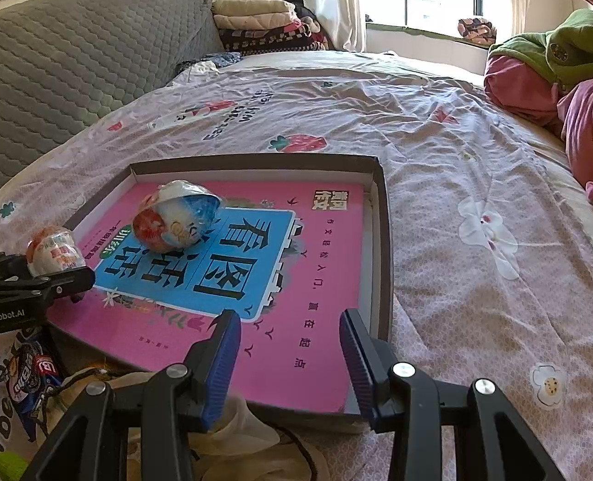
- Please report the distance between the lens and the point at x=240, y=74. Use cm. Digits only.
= 74.4
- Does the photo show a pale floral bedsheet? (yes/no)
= Yes
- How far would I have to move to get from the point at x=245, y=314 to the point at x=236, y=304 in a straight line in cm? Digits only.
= 1.1
